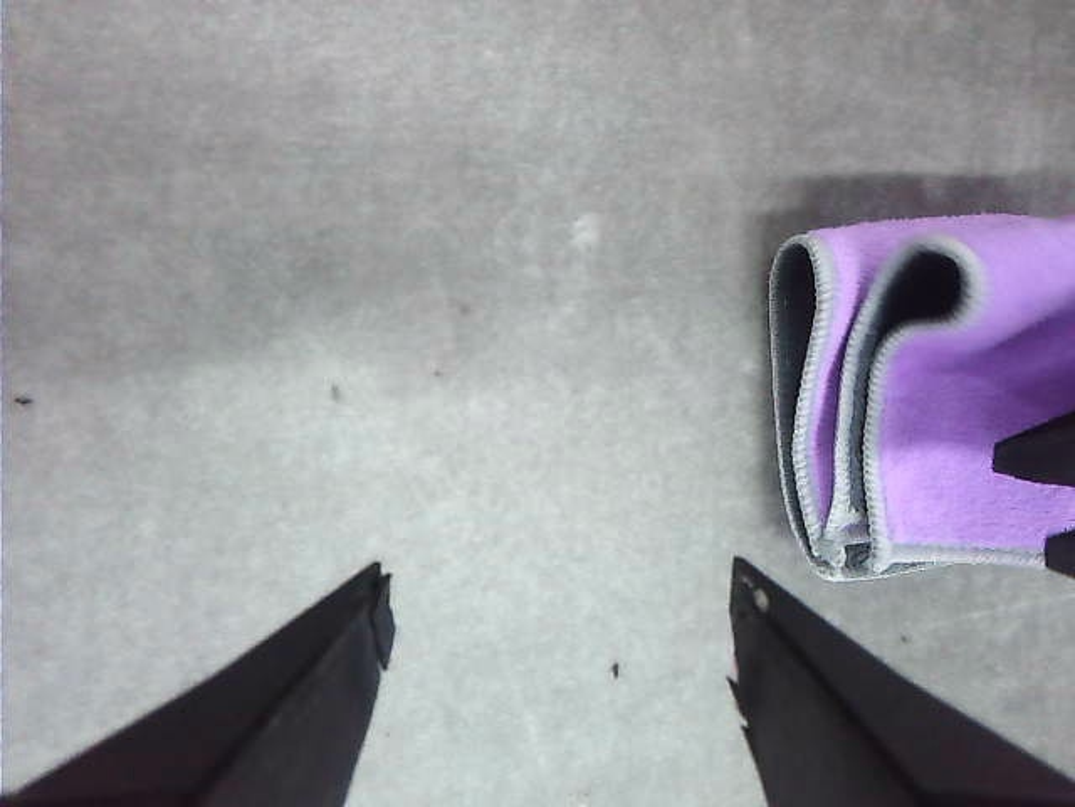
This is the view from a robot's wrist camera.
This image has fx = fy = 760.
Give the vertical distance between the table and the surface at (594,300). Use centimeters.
~0.0 cm
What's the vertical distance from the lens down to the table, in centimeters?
~22.1 cm
